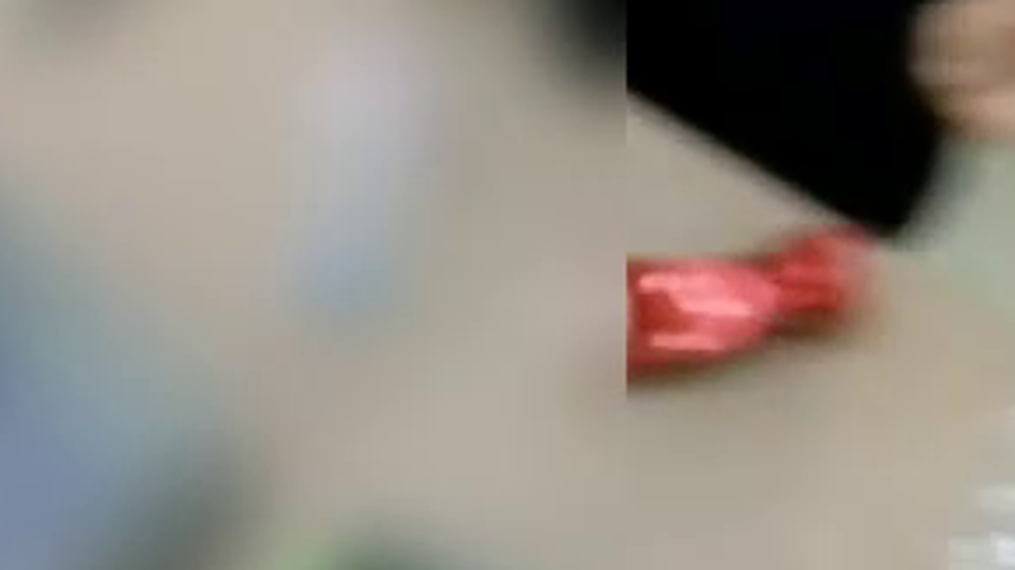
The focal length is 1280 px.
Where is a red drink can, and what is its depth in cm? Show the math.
Pixel: (740, 305)
Opposite edges: (629, 321), (863, 282)
Apparent span = √((863 - 629)² + (321 - 282)²) = 237 px
Real span ≈ 10.4 cm
Distance = focal length · real span / apparent span = 1280 · 10.4 / 237 = 56.2 cm
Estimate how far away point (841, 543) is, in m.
0.524
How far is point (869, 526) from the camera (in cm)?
53.0
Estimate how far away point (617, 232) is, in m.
0.624
